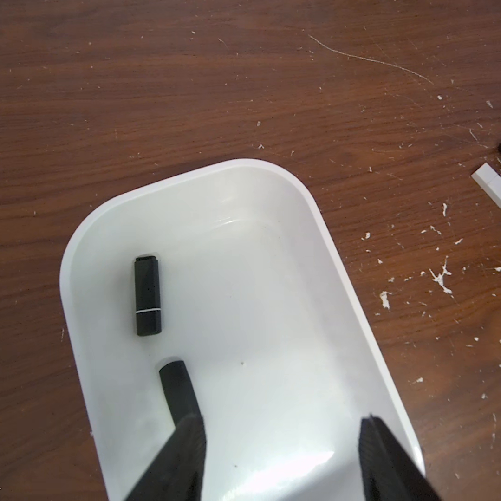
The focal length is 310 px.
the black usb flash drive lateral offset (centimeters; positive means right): -10.5
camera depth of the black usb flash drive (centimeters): 24.0
